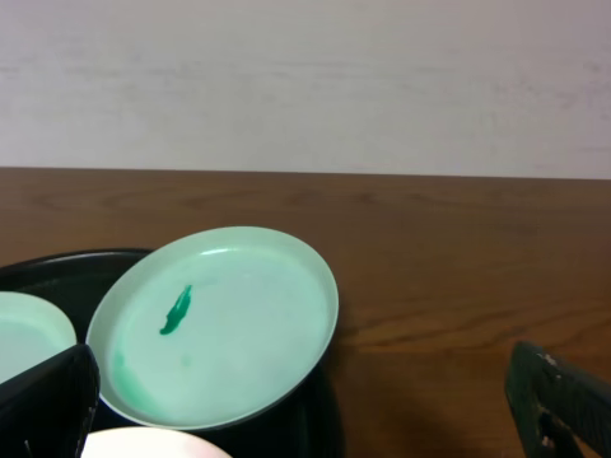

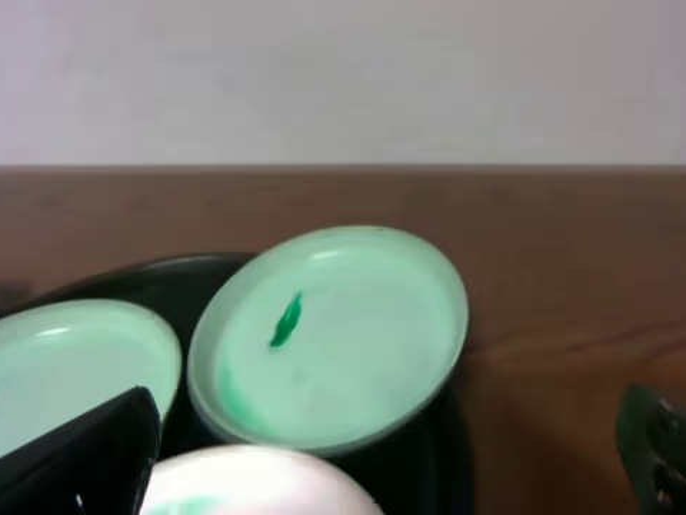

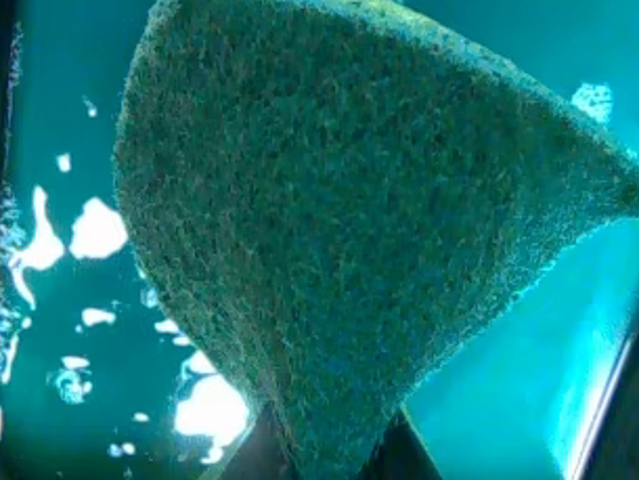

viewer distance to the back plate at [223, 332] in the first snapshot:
0.322m
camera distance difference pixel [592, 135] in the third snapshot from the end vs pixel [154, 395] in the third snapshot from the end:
0.295m
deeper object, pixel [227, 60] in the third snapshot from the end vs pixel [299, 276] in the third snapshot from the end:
pixel [227, 60] in the third snapshot from the end
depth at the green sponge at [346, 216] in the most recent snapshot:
0.079m
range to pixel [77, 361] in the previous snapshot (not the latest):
0.341m
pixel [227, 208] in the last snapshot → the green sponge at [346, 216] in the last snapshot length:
0.015m
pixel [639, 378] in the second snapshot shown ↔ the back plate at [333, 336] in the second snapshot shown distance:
0.208m
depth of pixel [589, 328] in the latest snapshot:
0.197m
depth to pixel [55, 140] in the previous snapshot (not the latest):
0.654m
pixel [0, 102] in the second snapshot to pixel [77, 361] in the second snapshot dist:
0.479m
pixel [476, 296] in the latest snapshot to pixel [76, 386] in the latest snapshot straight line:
0.137m
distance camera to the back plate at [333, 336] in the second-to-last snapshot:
0.332m
